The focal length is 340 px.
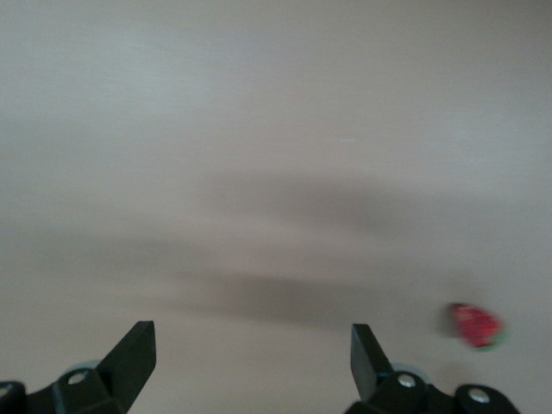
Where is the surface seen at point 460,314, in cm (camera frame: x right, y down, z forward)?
(14.5, 8.4, 26.3)

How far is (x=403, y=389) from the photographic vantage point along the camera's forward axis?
0.327 ft

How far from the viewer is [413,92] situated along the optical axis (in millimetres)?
237

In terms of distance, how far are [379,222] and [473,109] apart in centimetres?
10.6

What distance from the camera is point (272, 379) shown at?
0.920ft

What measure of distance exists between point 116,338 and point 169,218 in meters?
0.111

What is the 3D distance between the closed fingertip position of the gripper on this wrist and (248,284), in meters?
0.099

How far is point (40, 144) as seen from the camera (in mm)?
235

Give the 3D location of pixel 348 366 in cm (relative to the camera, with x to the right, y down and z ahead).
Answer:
(6.0, 13.3, 28.0)

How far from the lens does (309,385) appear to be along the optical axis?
28.3 centimetres

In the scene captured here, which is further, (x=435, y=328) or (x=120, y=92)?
(x=435, y=328)

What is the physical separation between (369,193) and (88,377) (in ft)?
0.672

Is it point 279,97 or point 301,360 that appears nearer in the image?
point 279,97

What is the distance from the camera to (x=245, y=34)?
0.739 feet

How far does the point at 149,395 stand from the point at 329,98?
280 millimetres

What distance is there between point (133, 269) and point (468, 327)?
0.864 feet

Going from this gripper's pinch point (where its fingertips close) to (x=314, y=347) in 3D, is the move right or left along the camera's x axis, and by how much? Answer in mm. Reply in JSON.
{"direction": "right", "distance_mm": 41}

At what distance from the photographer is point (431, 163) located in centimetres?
24.7

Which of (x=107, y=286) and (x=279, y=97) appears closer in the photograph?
(x=279, y=97)

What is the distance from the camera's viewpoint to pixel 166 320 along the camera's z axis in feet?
0.874

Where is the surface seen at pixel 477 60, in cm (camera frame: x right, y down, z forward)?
(14.1, -10.4, 23.3)

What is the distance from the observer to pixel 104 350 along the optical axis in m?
0.270

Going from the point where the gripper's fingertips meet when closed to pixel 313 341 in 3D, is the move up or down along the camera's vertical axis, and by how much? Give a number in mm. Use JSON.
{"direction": "down", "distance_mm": 50}

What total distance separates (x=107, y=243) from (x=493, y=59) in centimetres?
31.2

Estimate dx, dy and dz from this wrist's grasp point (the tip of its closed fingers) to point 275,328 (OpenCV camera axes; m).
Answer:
(0.009, 0.038, 0.107)
